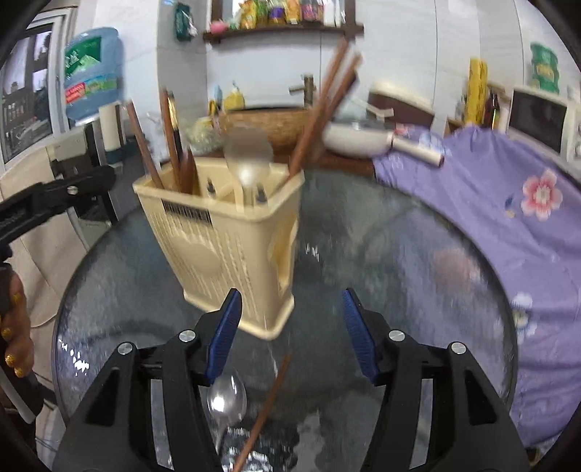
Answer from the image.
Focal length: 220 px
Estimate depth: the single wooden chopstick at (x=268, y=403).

15.9 cm

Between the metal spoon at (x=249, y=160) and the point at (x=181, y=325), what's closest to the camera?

The metal spoon at (x=249, y=160)

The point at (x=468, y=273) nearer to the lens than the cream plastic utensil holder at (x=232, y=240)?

Nope

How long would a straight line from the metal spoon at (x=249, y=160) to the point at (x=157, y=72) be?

86.4 cm

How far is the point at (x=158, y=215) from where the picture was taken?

16.2 cm

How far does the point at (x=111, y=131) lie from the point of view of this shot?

52.5 cm

